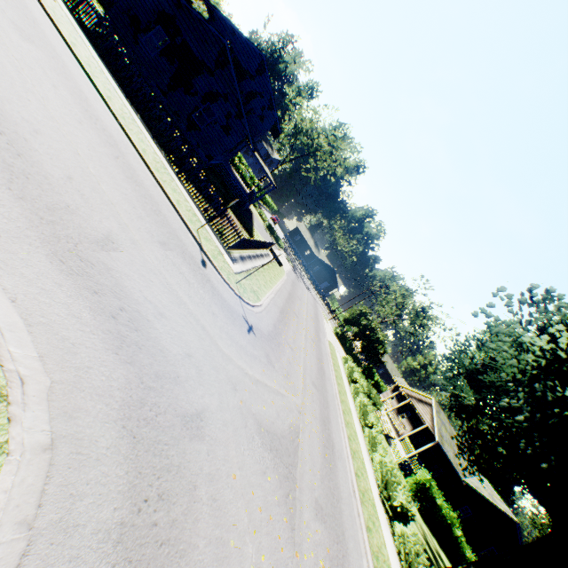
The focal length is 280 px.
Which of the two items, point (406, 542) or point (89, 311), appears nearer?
point (89, 311)

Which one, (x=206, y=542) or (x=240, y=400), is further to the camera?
(x=240, y=400)

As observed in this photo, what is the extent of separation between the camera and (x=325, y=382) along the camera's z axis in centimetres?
1958

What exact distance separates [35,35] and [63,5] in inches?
299

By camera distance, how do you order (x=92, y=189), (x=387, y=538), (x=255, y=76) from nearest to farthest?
(x=92, y=189) → (x=387, y=538) → (x=255, y=76)

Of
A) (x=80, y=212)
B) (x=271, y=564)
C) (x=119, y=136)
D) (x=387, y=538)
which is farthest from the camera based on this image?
(x=387, y=538)

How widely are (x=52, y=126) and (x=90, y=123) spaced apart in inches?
96.7

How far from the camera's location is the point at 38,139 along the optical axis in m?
6.61

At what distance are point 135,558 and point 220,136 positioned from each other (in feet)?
75.6

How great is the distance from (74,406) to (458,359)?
23584mm

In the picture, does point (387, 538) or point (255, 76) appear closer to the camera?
point (387, 538)

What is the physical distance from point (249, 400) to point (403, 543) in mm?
11179

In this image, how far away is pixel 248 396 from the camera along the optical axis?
8.66 m

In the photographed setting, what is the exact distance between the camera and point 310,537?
24.1 feet

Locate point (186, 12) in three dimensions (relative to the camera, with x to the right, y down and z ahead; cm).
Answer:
(-626, -1745, 1828)

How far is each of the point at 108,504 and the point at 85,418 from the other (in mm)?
1144

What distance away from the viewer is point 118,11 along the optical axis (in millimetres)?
17938

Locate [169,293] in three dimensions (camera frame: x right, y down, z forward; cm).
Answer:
(-319, 26, 794)

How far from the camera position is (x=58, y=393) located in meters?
3.87

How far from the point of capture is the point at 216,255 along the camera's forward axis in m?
13.4

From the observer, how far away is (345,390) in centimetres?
2458

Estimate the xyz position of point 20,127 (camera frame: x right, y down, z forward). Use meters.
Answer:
(-5.84, -3.48, 6.30)

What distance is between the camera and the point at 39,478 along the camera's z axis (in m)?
3.20
